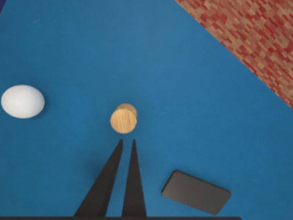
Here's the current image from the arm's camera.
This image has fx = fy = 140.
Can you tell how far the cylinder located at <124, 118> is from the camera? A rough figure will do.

From the lens, the cylinder located at <124, 118> is about 10 in away.

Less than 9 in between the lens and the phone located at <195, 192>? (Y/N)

N

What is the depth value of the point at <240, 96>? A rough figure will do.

By my estimate, the point at <240, 96> is 11 in from the camera.

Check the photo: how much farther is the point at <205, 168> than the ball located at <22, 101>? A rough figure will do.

The additional distance from the camera to the point at <205, 168>, beyond the ball located at <22, 101>, is 4 in.

